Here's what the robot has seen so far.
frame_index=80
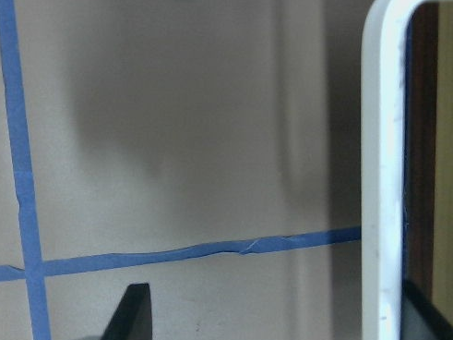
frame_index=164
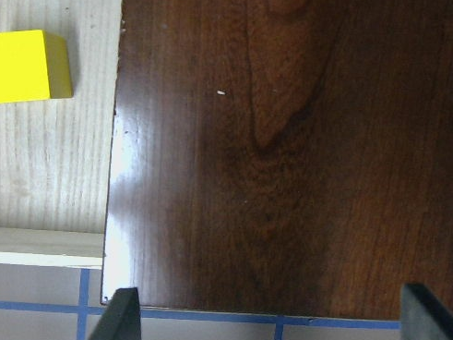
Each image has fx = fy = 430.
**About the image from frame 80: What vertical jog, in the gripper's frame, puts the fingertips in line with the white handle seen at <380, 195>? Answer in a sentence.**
The gripper's vertical error to the white handle seen at <380, 195>, expressed in its own frame, is 4.6 cm up.

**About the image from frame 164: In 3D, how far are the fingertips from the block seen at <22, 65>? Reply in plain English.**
Distance from the fingertips to the block seen at <22, 65>: 24.2 cm.

